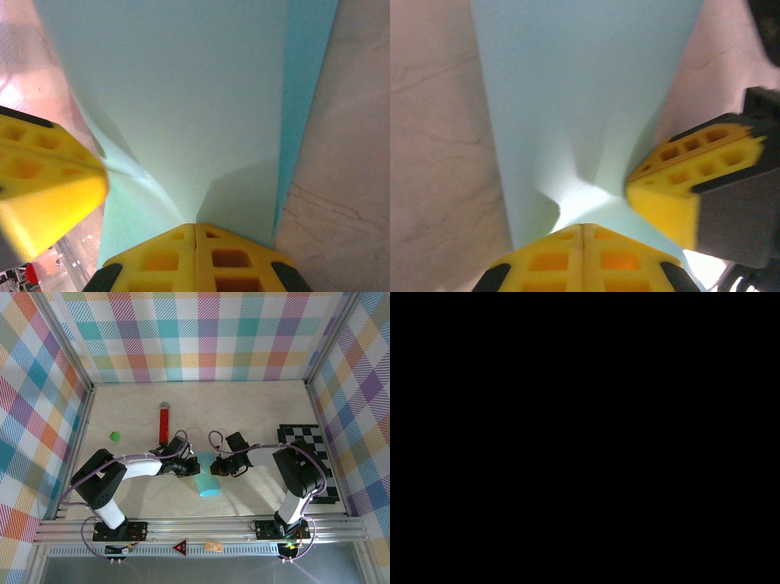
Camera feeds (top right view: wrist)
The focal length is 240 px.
Camera-to-paper located at 585,91 range in cm? Digits only.
10.0
Which sits further from the lens, the surface at 741,149 or the surface at 555,265?
surface at 741,149
What is the Euclidean distance between the surface at 579,120 and the paper located at 585,91 in cm? Digits only.
1.2
What's the depth of the surface at 660,64 in this frame in cm? Digits only.
12.7
